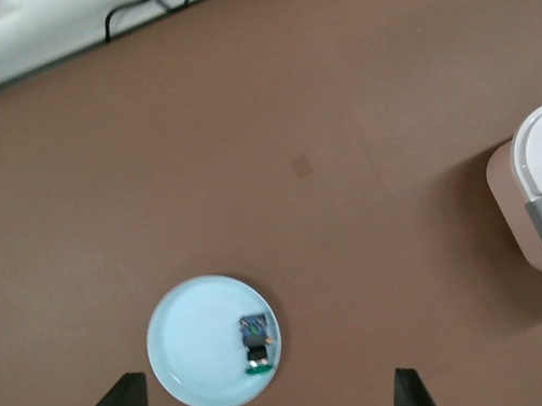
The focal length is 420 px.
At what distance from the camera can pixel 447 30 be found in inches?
23.64

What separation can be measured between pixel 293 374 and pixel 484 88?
495mm

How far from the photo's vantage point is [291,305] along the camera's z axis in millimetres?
589

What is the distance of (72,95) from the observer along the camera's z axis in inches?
24.98

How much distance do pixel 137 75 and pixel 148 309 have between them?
0.340 metres

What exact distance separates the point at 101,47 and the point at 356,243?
1.538 feet

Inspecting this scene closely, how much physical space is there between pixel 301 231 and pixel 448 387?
1.003ft

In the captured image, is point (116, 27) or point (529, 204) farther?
point (116, 27)

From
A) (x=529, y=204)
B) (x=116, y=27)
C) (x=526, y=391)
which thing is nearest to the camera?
(x=529, y=204)

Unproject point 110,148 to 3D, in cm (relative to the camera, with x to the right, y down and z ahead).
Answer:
(-23.2, -7.9, 62.5)

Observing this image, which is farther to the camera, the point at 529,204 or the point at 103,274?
the point at 103,274

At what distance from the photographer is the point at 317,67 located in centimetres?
61.1

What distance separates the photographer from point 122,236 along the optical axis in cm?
61.4

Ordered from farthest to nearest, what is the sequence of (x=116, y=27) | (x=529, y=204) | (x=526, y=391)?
1. (x=116, y=27)
2. (x=526, y=391)
3. (x=529, y=204)

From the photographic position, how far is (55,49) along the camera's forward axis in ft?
2.085

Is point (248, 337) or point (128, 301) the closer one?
point (248, 337)

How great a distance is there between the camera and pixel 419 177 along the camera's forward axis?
1.930ft

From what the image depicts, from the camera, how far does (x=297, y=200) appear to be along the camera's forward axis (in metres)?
0.599

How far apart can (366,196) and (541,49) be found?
33.6cm

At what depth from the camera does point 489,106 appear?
0.588 m

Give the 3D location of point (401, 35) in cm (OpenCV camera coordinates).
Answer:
(19.1, -24.5, 60.5)

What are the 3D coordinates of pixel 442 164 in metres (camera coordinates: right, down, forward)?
(0.247, -0.056, 0.587)

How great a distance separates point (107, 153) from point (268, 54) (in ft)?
0.904
